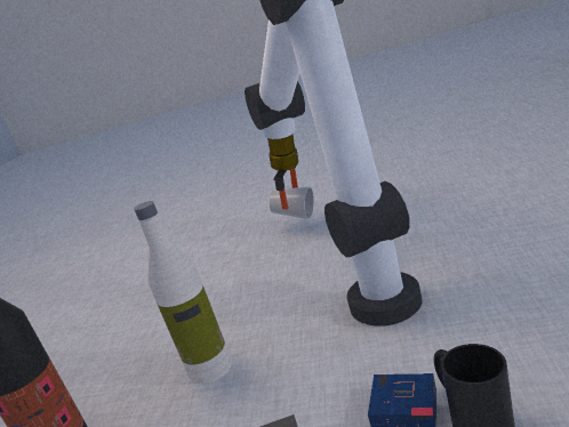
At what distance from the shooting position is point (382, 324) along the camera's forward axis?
32.17 inches

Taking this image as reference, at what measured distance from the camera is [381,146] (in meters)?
1.703

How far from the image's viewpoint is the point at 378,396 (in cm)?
64.7

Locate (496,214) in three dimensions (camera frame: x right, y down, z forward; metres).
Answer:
(0.431, 0.002, 1.066)

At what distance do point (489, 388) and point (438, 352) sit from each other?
0.288 feet

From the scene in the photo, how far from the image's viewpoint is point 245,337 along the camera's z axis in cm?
89.5

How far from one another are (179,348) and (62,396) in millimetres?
180

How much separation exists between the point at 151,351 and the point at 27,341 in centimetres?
30.9

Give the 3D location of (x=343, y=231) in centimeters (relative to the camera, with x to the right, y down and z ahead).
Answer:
(8.8, 2.7, 77.6)

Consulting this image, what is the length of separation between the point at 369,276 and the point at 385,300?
48 millimetres

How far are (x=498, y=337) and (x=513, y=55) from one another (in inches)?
80.59

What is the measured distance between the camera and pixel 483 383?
534 mm

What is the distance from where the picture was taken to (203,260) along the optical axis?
4.092 feet

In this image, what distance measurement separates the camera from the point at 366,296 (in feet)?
2.759

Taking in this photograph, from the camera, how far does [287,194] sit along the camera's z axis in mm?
1202

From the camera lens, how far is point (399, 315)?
2.658 ft

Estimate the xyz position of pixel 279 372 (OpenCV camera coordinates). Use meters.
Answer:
(-0.008, 0.246, 0.782)
